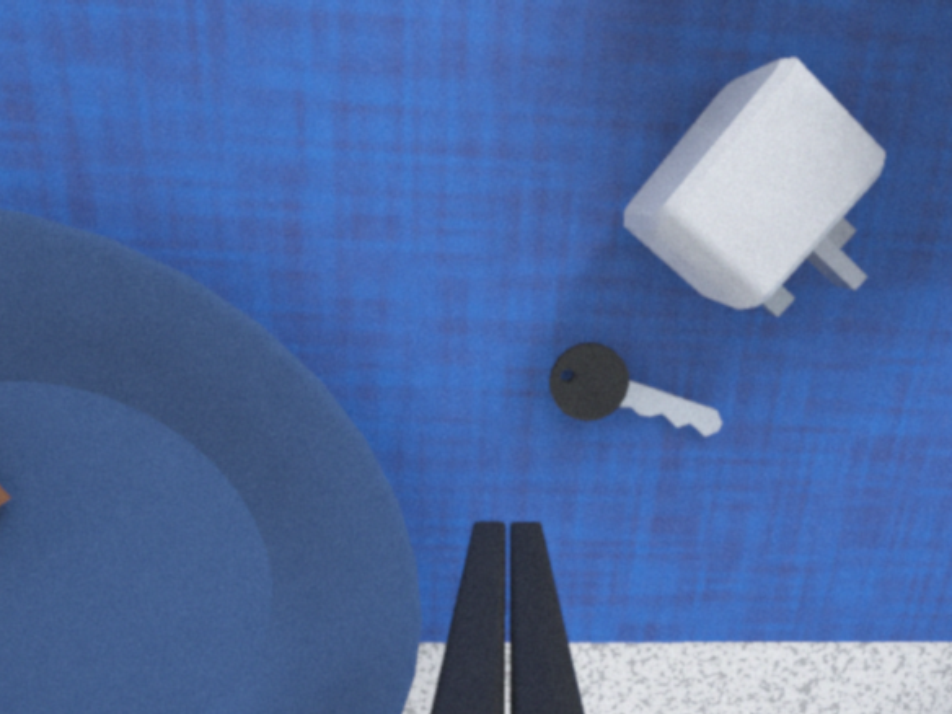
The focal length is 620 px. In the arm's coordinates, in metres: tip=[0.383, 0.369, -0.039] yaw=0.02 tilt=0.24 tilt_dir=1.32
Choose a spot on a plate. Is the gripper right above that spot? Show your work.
Plate: at (126, 528)
Where the gripper would land: (495, 450)
Error right in the image ≈ -0.105 m
Error up in the image ≈ -0.019 m
Image right, in the arm's axes = (cos(yaw), sin(yaw)) = (cos(0.02), sin(0.02)) = (1.000, 0.020)
Image up, in the arm's axes = (-sin(yaw), cos(yaw)) = (-0.020, 1.000)
Move = error right × image right + error up × image up = -0.105 × (1.000, 0.020) + (-0.019) × (-0.020, 1.000) = (-0.105, -0.021) m
Goal = tip + move = (0.383, 0.369) + (-0.105, -0.021) = (0.278, 0.348) m
Length of the move = √((-0.105)² + (-0.021)²) = 0.107 m
Lined up (within 0.02 m)? 0.107 ≥ 0.02, so no
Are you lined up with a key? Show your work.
Key: at (615, 388)
Where the gripper would land: (495, 450)
Error right in the image ≈ 0.034 m
Error up in the image ≈ 0.019 m
Image right, in the arm's axes = (cos(yaw), sin(yaw)) = (cos(0.02), sin(0.02)) = (1.000, 0.020)
Image up, in the arm's axes = (-sin(yaw), cos(yaw)) = (-0.020, 1.000)
Move = error right × image right + error up × image up = 0.034 × (1.000, 0.020) + 0.019 × (-0.020, 1.000) = (0.034, 0.020) m
Goal = tip + move = (0.383, 0.369) + (0.034, 0.020) = (0.417, 0.389) m
Length of the move = √(0.034² + 0.020²) = 0.039 m
Lined up (within 0.02 m)? 0.039 ≥ 0.02, so no
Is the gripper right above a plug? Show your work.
Plug: at (760, 189)
Where the gripper would land: (495, 450)
Error right in the image ≈ 0.054 m
Error up in the image ≈ 0.072 m
Image right, in the arm's axes = (cos(yaw), sin(yaw)) = (cos(0.02), sin(0.02)) = (1.000, 0.020)
Image up, in the arm's axes = (-sin(yaw), cos(yaw)) = (-0.020, 1.000)
Move = error right × image right + error up × image up = 0.054 × (1.000, 0.020) + 0.072 × (-0.020, 1.000) = (0.053, 0.073) m
Goal = tip + move = (0.383, 0.369) + (0.053, 0.073) = (0.436, 0.442) m
Length of the move = √(0.053² + 0.073²) = 0.090 m
Lined up (within 0.02 m)? 0.090 ≥ 0.02, so no
